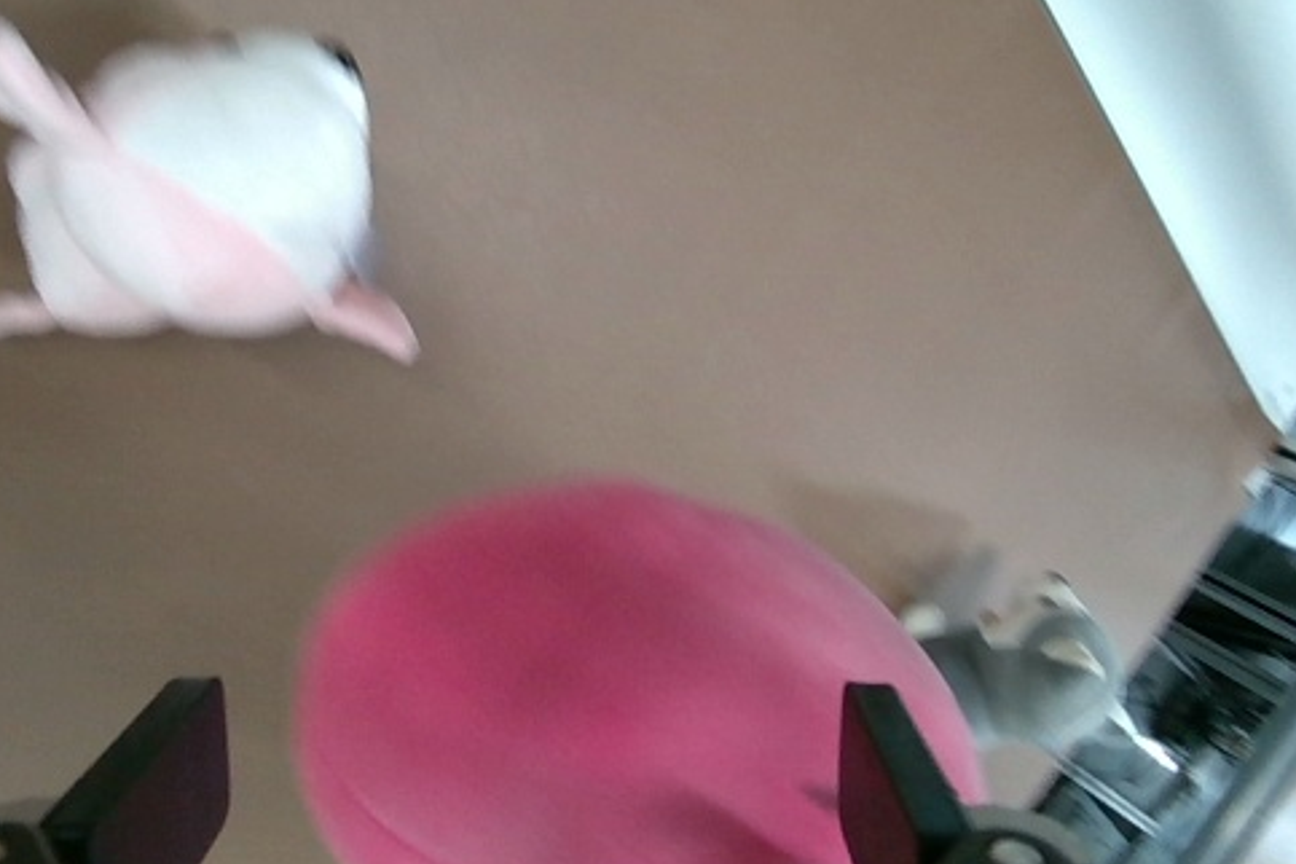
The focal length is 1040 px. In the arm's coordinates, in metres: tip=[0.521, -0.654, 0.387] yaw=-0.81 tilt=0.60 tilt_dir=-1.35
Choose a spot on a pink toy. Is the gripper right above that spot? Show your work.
Pink toy: pixel (570, 698)
Spot straight below the gripper: (211, 313)
Error right in the image ≈ 0.019 m
Error up in the image ≈ -0.016 m
Image right, in the arm's axes = (cos(yaw), sin(yaw)) = (cos(-0.81), sin(-0.81)) = (0.689, -0.724)
Image up, in the arm's axes = (-sin(yaw), cos(yaw)) = (0.724, 0.689)
Move = error right × image right + error up × image up = 0.019 × (0.689, -0.724) + (-0.016) × (0.724, 0.689) = (0.002, -0.025) m
Target = tip + move = (0.521, -0.654) + (0.002, -0.025) = (0.523, -0.679) m
Length of the move = √(0.002² + (-0.025)²) = 0.025 m
Lined up (within 0.02 m)? 0.025 ≥ 0.02, so no
